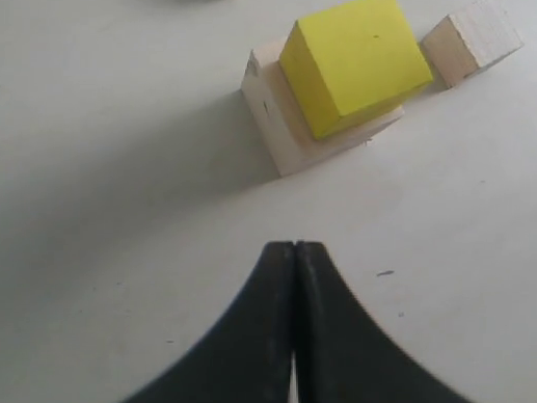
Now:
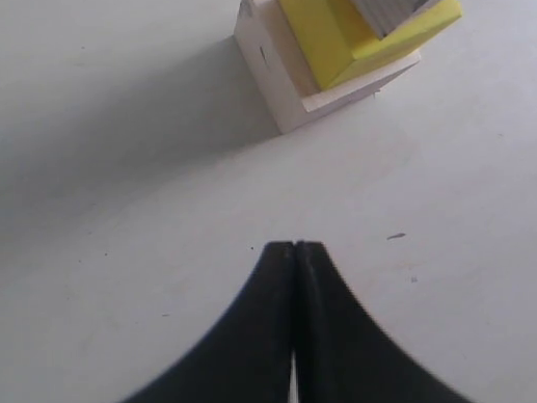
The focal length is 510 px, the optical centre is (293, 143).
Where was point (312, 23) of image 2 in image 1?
[307, 84]
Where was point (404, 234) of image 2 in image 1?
[393, 271]
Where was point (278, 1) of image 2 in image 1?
[280, 64]
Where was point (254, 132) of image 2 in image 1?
[257, 175]
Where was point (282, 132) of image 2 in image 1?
[281, 175]
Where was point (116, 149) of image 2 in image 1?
[134, 188]
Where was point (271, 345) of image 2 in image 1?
on the gripper
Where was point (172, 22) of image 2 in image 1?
[188, 77]
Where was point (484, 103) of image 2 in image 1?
[466, 153]
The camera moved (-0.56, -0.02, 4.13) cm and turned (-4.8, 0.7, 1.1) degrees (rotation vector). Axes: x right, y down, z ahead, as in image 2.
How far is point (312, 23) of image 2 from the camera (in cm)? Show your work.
Same point in image 1: (307, 84)
Lens distortion: small
Without the rotation = (307, 84) rotated by (4.8, -0.7, -1.1) degrees = (299, 40)
Parallax in y = 40 - 23 = 17 px
Pixels from centre = 40 - 143 = -103 px
Depth = (focal length * move down - pixels from centre * move ahead) / parallax = (510 * (-0.02) - (-103) * 4.13) / 17 = (-10.2 - (-425.39)) / 17 = 415.19 / 17 = 24.4 cm
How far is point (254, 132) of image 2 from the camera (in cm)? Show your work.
Same point in image 1: (257, 175)
Lens distortion: small
Without the rotation = (257, 175) rotated by (4.8, -0.7, -1.1) degrees = (251, 133)
Parallax in x = 251 - 254 = -3 px, too small to triangulate
Estimated depth ~ 35.4 cm
